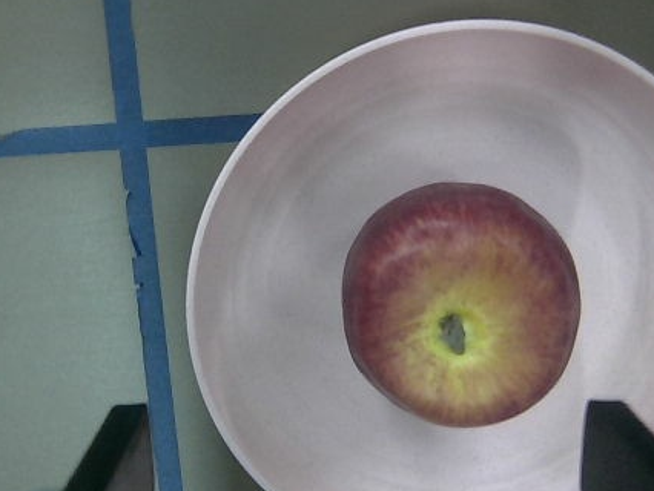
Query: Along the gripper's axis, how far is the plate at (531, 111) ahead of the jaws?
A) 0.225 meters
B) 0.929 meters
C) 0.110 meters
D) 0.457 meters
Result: C
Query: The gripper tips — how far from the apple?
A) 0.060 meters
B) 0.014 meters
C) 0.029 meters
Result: A
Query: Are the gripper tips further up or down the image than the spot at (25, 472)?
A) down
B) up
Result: B
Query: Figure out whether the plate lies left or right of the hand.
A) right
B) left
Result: A
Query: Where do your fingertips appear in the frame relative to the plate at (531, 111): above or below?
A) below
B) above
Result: A
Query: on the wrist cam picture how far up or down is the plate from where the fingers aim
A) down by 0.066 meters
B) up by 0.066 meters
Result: B
